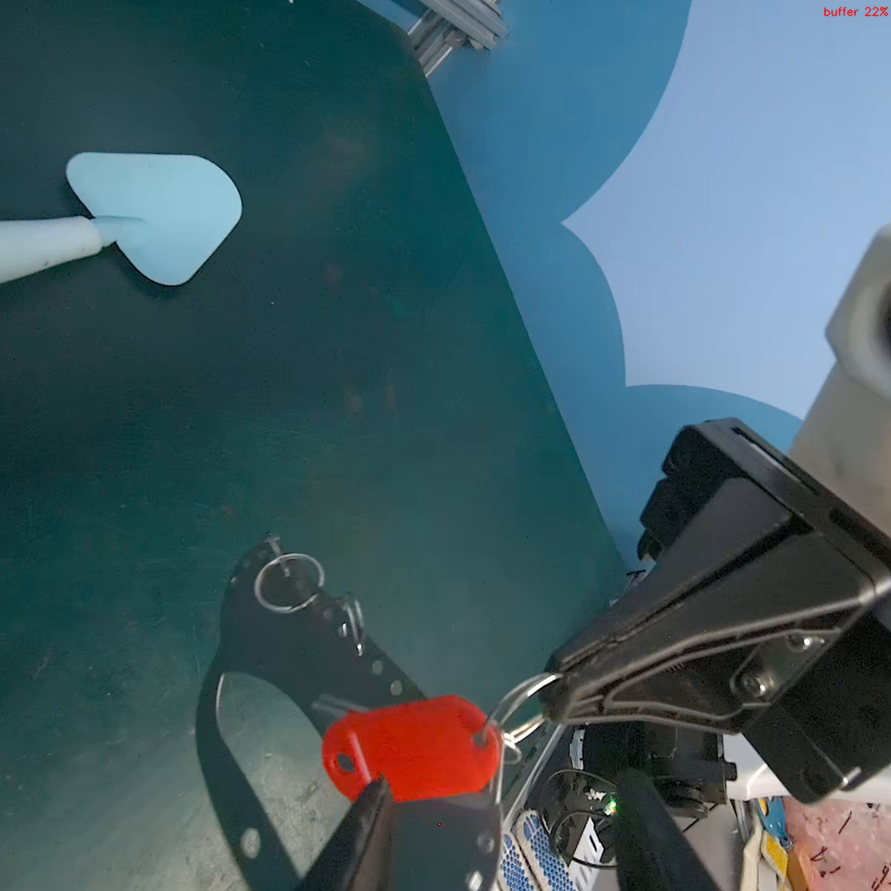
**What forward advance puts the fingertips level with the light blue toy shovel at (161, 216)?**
28.4 centimeters.

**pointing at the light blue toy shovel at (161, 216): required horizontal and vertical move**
19.9 centimeters left, then 9.1 centimeters up.

